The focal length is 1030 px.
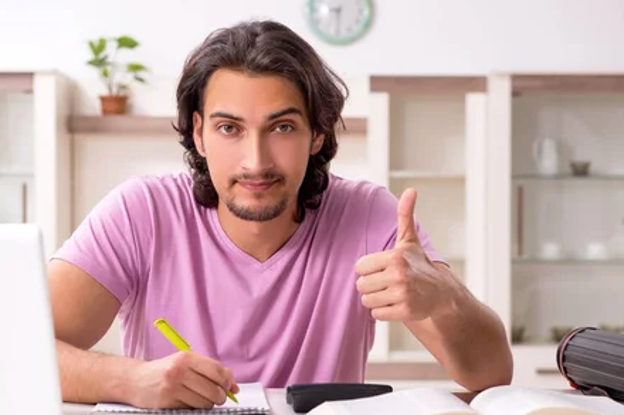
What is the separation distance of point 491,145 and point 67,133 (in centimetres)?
184

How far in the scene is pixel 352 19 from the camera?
466 cm

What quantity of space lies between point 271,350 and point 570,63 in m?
3.19

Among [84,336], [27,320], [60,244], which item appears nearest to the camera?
[27,320]

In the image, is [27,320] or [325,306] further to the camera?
[325,306]

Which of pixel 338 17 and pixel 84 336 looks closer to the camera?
pixel 84 336

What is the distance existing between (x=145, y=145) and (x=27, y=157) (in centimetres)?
51

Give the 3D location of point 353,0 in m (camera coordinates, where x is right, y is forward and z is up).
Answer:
(0.19, 4.66, 0.93)

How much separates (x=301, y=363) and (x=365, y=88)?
108 inches

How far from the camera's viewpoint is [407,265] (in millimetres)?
1506

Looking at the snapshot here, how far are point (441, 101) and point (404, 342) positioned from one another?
3.45 ft

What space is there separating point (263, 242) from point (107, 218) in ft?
1.00

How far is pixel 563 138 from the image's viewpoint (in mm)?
4465

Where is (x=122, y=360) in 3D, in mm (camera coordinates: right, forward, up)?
(-275, 1491, -223)

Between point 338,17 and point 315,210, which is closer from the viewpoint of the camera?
point 315,210

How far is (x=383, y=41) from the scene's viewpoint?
468 centimetres

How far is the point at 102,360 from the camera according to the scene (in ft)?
4.96

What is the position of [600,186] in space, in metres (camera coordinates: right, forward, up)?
(1.25, 4.43, 0.09)

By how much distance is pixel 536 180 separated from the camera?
443cm

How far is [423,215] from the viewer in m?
4.49

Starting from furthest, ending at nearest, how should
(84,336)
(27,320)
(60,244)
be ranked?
(60,244), (84,336), (27,320)

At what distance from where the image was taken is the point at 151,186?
2.06 metres

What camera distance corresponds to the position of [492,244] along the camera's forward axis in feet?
14.2
